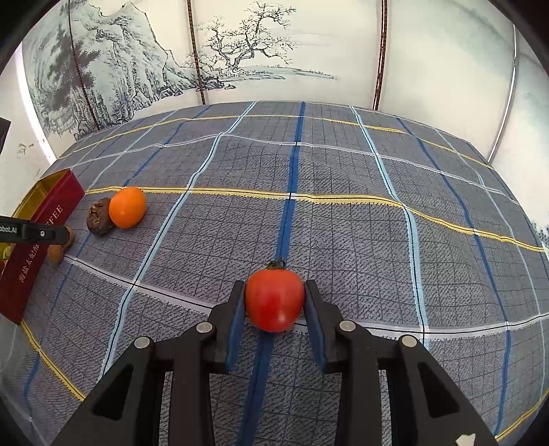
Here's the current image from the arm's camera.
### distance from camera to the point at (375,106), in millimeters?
436 mm.

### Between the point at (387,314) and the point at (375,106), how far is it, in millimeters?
542 mm.

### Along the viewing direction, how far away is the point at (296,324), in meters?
0.114 m.

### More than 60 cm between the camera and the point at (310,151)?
No.

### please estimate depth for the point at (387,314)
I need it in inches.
4.4 in.

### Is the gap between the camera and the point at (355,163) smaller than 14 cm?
No.

